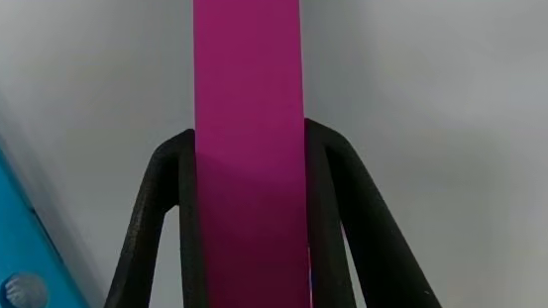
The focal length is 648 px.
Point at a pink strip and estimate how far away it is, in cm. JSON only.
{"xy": [247, 140], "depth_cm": 11.8}
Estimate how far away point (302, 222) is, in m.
0.12
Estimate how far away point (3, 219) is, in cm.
13.3
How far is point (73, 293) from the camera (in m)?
0.13
